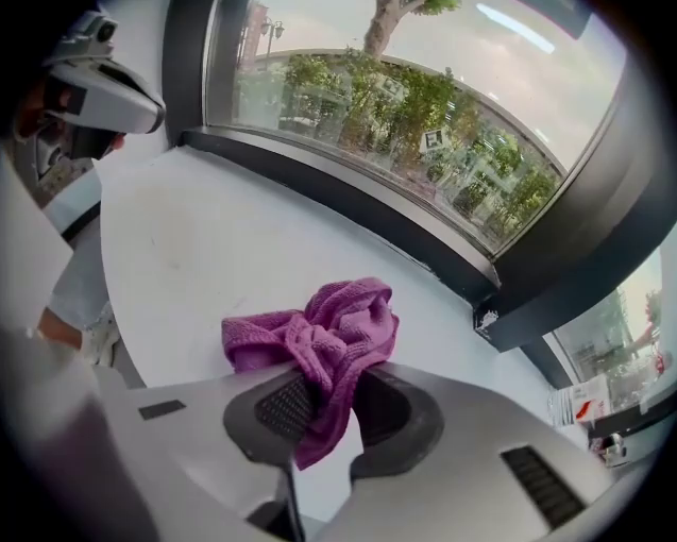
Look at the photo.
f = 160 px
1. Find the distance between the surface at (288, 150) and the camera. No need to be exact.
About 249 millimeters
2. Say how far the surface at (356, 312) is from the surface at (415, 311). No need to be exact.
About 111 millimeters
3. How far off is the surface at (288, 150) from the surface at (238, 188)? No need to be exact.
About 114 millimeters
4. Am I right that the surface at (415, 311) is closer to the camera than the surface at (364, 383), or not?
No
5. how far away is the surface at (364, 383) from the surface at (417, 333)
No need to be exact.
About 113 millimeters
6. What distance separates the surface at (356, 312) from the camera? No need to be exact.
About 105 millimeters
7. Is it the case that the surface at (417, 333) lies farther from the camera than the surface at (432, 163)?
No
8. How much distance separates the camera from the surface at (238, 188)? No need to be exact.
About 238 millimeters
